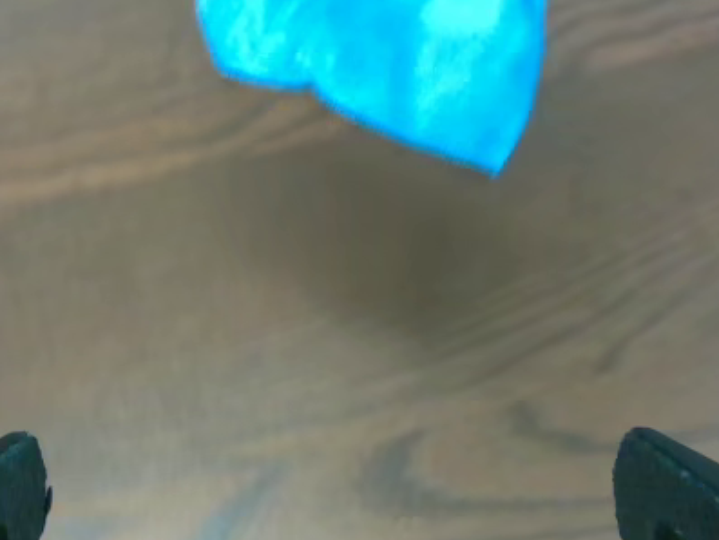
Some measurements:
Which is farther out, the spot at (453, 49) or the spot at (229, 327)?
the spot at (453, 49)
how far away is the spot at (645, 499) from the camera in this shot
roughly 9.0 centimeters
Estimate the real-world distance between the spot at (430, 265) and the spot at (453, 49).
roughly 13.9 centimeters
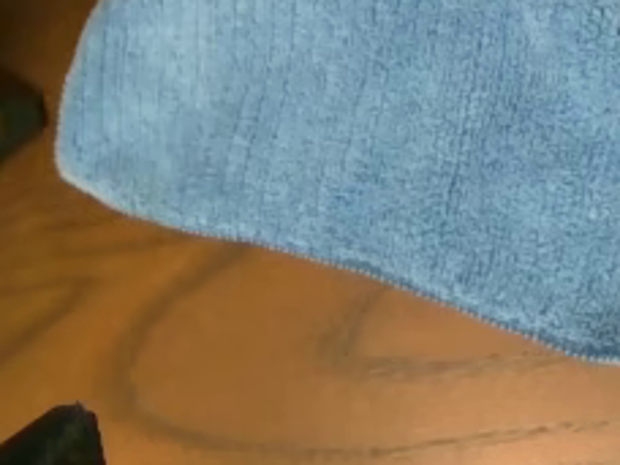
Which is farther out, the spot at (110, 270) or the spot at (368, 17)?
the spot at (110, 270)
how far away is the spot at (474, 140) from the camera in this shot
roughly 26.0 centimeters
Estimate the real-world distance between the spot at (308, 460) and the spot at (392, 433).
roughly 3.3 centimeters
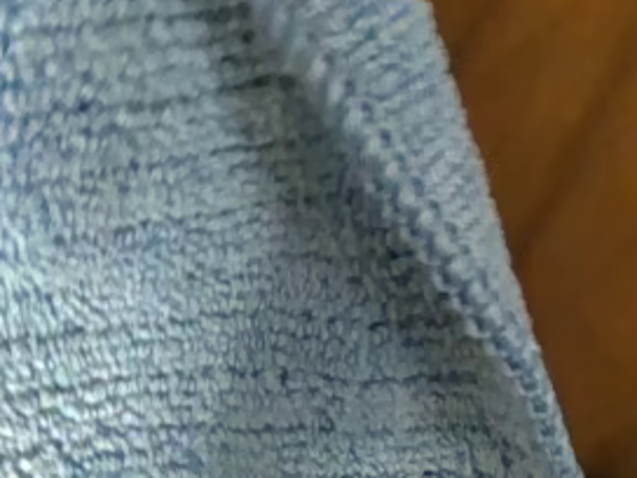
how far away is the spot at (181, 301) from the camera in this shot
roughly 9.6 centimeters
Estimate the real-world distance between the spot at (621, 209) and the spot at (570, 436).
roughly 2.9 centimeters
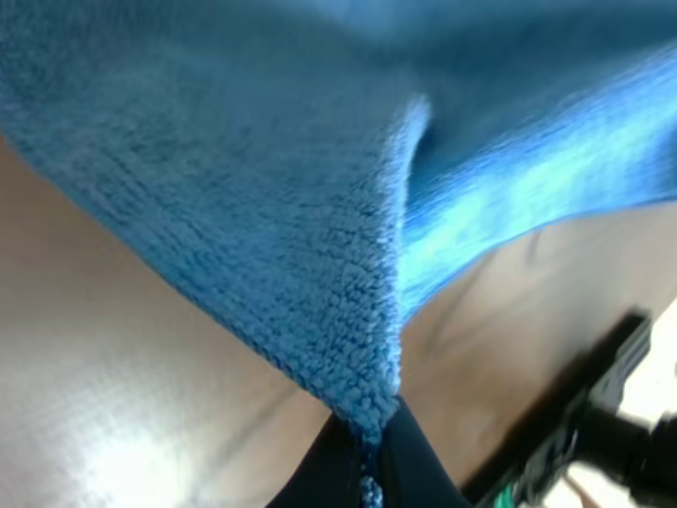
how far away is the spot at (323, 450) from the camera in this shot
roughly 6.8 centimeters
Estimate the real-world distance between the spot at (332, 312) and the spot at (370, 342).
roughly 1.1 centimeters
